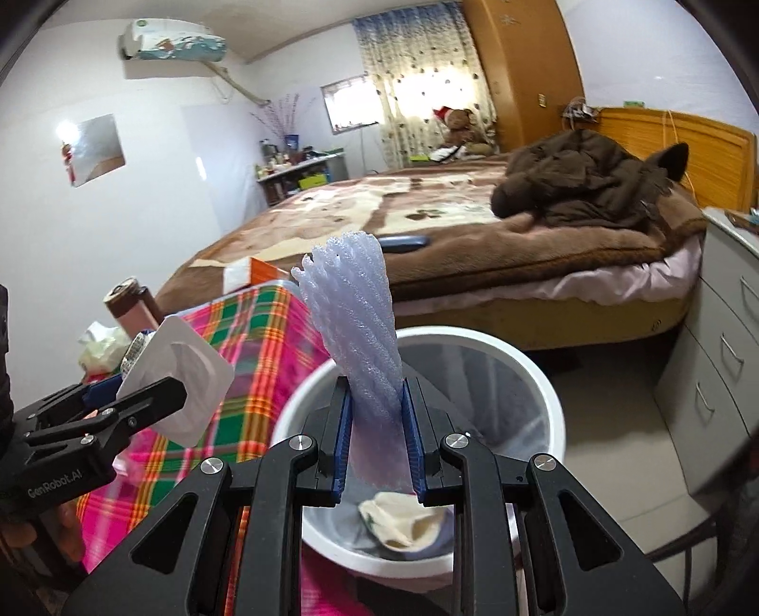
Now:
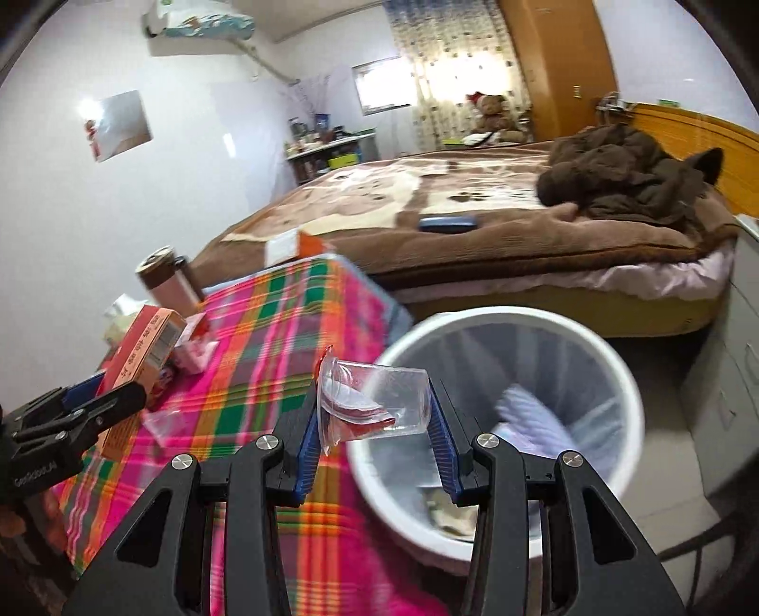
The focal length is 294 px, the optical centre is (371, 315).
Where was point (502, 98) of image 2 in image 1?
[468, 112]
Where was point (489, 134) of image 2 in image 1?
[455, 148]
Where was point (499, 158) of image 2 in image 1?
[463, 173]
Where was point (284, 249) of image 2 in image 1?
[238, 277]
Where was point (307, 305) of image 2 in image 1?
[250, 332]
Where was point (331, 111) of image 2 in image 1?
[301, 131]
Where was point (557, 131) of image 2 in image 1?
[522, 141]
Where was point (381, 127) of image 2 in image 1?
[350, 146]
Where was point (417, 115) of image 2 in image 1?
[385, 133]
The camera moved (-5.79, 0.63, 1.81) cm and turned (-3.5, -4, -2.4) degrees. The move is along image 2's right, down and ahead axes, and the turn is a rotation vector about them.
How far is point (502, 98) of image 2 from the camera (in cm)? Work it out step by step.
In image 1: (468, 112)
Lens distortion: too large to triangulate
Estimated depth ≈ 172.7 cm
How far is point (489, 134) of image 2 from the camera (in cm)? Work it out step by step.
In image 1: (455, 148)
Lens distortion: too large to triangulate
Estimated depth ≈ 185.4 cm
